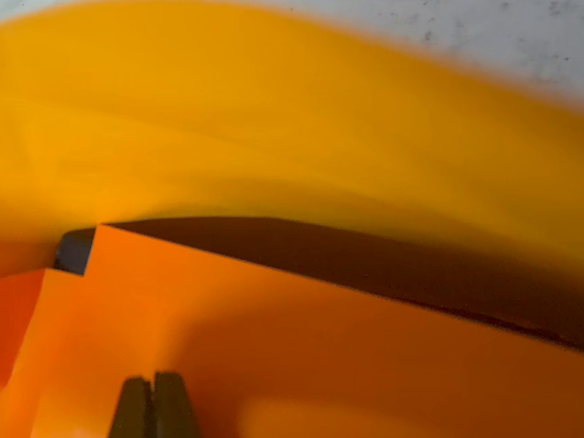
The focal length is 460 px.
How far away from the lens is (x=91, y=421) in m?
0.099

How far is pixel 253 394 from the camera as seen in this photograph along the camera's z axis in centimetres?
9.7

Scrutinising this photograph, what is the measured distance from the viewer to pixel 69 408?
0.330ft

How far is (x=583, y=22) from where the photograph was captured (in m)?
0.198

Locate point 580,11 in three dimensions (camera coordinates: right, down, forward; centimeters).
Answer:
(10.1, -7.4, 19.9)

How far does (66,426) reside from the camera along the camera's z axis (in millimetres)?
100

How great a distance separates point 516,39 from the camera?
204mm

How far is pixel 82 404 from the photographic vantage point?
0.329 feet

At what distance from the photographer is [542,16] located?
0.662 ft

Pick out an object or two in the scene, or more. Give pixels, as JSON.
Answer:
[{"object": "gift box", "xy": [75, 252]}]
